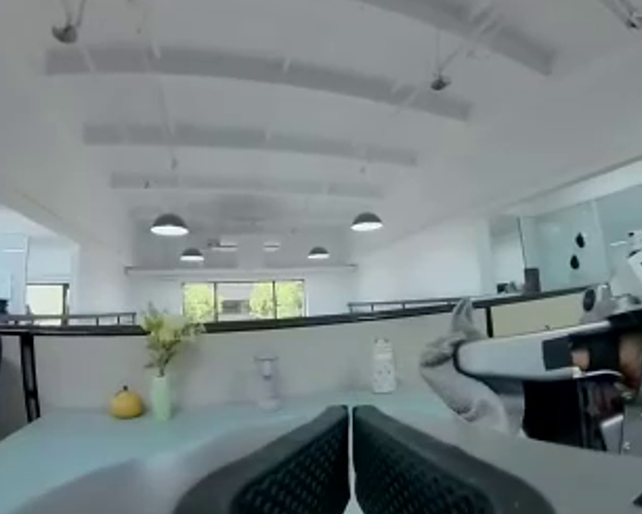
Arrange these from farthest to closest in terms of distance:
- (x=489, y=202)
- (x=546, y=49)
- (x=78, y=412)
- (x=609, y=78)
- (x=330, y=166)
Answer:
(x=330, y=166), (x=489, y=202), (x=546, y=49), (x=609, y=78), (x=78, y=412)

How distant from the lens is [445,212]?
499.7 cm

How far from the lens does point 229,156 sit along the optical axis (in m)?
4.952

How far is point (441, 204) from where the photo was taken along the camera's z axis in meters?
5.076

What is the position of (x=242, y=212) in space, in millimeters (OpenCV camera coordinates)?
(-1609, -897, 6358)

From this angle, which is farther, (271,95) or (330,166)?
(330,166)

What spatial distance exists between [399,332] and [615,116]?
3552 millimetres

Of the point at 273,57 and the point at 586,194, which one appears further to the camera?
the point at 586,194

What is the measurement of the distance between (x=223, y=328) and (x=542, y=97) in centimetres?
441.5

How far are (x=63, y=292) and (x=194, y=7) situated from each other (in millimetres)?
4310

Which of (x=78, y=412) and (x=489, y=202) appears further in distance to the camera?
(x=489, y=202)

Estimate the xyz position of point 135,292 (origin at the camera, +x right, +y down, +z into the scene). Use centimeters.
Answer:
(-343.7, 65.9, 544.3)

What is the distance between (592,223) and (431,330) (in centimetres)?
458.7

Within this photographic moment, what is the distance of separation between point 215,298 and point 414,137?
4.560 meters

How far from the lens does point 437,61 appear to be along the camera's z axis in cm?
323.9

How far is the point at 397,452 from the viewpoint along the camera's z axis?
0.078m

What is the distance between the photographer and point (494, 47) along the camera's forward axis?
262.1 cm

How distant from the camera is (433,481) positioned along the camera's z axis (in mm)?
64

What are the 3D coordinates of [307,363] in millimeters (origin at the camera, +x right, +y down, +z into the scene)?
(-50, 371, 1064)

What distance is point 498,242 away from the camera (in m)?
4.869

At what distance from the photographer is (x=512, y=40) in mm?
2689

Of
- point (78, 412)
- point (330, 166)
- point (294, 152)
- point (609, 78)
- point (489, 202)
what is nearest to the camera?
point (78, 412)

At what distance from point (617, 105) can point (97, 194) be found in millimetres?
6955
